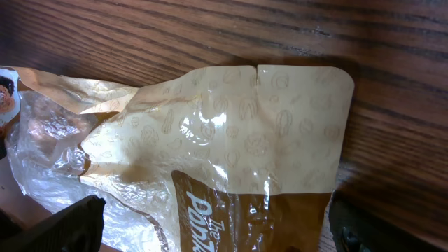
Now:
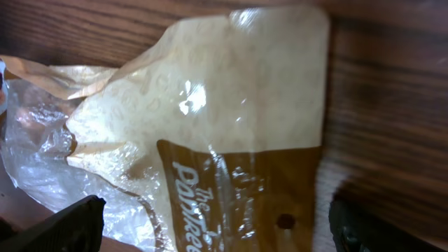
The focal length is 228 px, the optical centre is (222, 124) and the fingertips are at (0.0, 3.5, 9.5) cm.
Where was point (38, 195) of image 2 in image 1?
[46, 204]
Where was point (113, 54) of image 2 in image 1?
[125, 70]
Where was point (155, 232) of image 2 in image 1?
[162, 248]
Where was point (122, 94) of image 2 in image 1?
[143, 128]
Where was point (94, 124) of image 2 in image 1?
[110, 147]
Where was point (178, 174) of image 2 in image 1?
[191, 203]
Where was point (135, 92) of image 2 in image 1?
[156, 129]
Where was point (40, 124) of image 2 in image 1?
[52, 137]
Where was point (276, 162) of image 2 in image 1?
[289, 203]
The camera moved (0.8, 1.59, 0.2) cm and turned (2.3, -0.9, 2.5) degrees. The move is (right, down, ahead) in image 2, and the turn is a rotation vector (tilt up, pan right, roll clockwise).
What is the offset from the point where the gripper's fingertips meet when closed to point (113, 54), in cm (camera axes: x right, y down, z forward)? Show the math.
Same point in image 1: (125, 70)
Lens distortion: small
With the camera's turn undone = (125, 70) rotated by (-2.3, 0.9, -2.5) degrees = (128, 84)
Parallax in y = 84 − 54 = 30 px
Pixels from centre = 84 − 124 = -40 px
Depth = (focal length × move down − pixels from centre × move ahead) ÷ parallax = (228 × 1.59 − (-40) × 0.2) ÷ 30 = (362.52 − (-8)) ÷ 30 = 370.52 ÷ 30 = 12.4 cm
Right of the camera = (x − centre x) × depth ÷ focal length = (113 − 222) × 12.4 ÷ 228 = -5.9 cm
Down from the camera = (y − centre y) × depth ÷ focal length = (54 − 124) × 12.4 ÷ 228 = -3.8 cm
From the fingertips = (right, down, depth) − fingertips = (-5.9, -3.8, 12.4) − (0.0, 3.5, 9.5) = (-5.9, -7.3, 2.9) cm
Between the fingers? no
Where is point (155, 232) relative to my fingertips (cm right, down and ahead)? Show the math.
Same point in image 1: (162, 248)
Lens distortion: small
With the camera's turn undone = (162, 248) rotated by (-2.3, 0.9, -2.5) degrees = (170, 262)
Parallax in y = 262 − 232 = 30 px
Pixels from centre = 262 − 124 = 138 px
Depth = (focal length × move down − pixels from centre × move ahead) ÷ parallax = (228 × 1.59 − 138 × 0.2) ÷ 30 = (362.52 − 27.6) ÷ 30 = 334.92 ÷ 30 = 11.2 cm
Right of the camera = (x − centre x) × depth ÷ focal length = (155 − 222) × 11.2 ÷ 228 = -3.3 cm
Down from the camera = (y − centre y) × depth ÷ focal length = (232 − 124) × 11.2 ÷ 228 = 5.3 cm
From the fingertips = (right, down, depth) − fingertips = (-3.3, 5.3, 11.2) − (0.0, 3.5, 9.5) = (-3.3, 1.8, 1.7) cm
Between the fingers? no
